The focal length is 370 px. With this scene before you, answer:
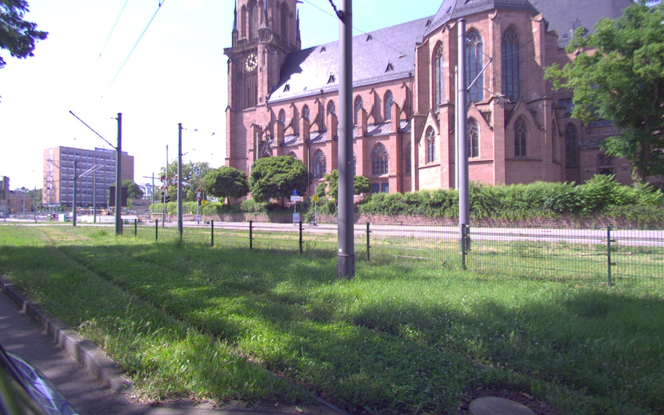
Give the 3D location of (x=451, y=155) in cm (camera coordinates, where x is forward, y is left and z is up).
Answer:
(3636, -1187, 506)

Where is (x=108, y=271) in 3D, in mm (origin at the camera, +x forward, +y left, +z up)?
(8797, 5339, -1483)

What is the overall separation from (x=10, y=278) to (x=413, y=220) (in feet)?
94.5

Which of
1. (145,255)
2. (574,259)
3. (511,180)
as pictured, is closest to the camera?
(574,259)

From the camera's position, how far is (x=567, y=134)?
41057 millimetres

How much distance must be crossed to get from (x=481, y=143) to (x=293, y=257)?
1162 inches

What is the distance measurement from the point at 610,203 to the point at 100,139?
3224cm

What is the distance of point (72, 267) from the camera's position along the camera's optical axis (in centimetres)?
935

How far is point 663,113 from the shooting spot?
2578cm

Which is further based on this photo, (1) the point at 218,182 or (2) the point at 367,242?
(1) the point at 218,182

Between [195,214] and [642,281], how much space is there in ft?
188

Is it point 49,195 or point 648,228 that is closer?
point 648,228

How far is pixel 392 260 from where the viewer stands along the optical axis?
9845mm

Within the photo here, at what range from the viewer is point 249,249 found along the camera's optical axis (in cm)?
1360

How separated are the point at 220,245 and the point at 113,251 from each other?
160 inches

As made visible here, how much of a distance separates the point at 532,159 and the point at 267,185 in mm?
27510

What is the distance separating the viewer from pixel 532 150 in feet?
114

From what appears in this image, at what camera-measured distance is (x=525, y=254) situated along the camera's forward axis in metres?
11.2

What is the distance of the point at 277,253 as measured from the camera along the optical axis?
1251 cm

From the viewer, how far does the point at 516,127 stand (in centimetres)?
3502

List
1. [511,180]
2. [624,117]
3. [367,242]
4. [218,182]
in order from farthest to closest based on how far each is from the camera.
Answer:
[218,182] → [511,180] → [624,117] → [367,242]

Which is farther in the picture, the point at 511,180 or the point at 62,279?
the point at 511,180

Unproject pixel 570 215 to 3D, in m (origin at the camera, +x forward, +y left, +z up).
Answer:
(25.12, -16.34, -0.56)
